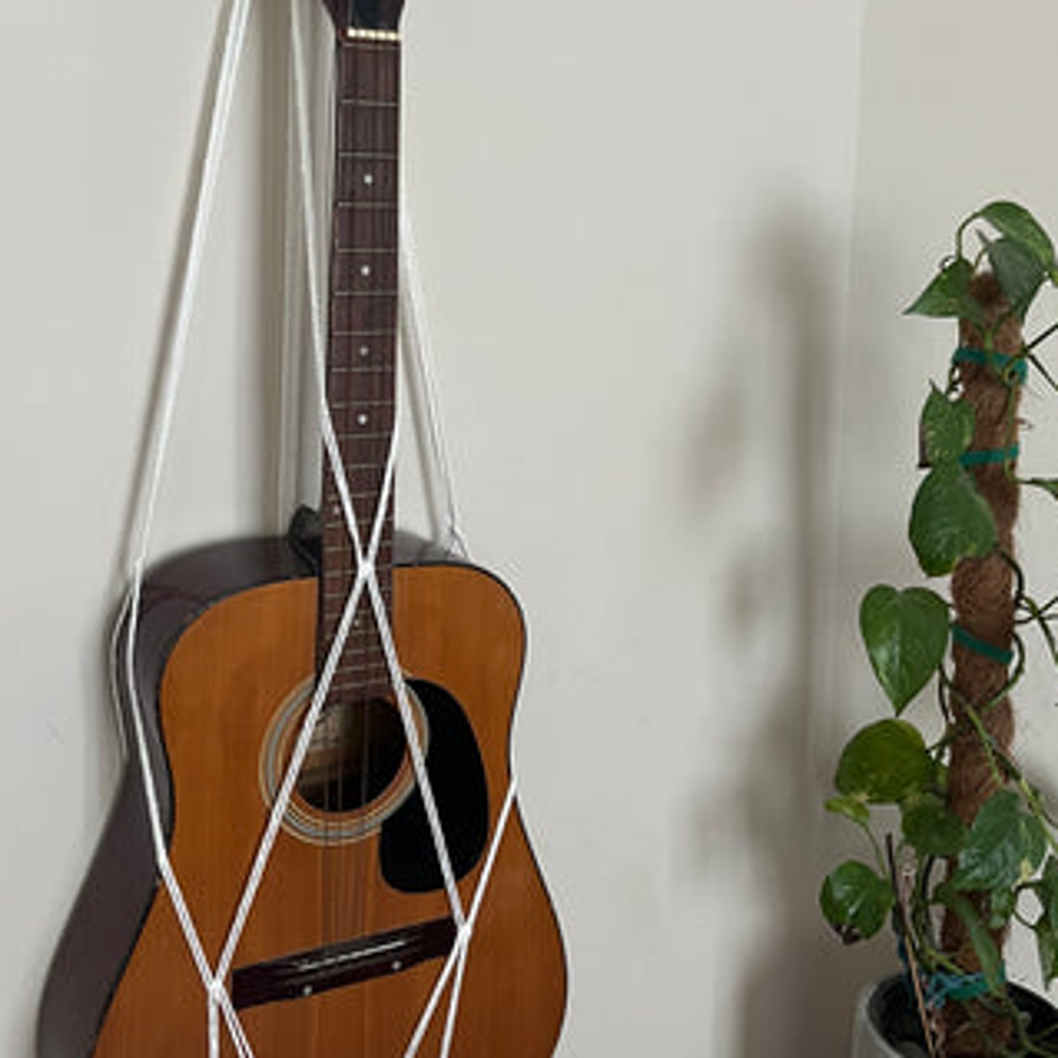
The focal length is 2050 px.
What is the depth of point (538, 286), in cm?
161.6
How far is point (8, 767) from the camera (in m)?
1.421
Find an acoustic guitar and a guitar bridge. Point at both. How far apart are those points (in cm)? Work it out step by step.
Acoustic guitar: at (310, 774), depth: about 146.1 cm
Guitar bridge: at (339, 963), depth: about 145.4 cm
Difference across the image: about 13.5 cm
Depth difference = 146.1 - 145.4 = 0.7 cm
Distance = sqrt(difference across the image^2 + depth difference^2) = sqrt(13.5^2 + 0.7^2) = 13.5 cm
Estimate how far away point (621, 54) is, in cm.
163.1
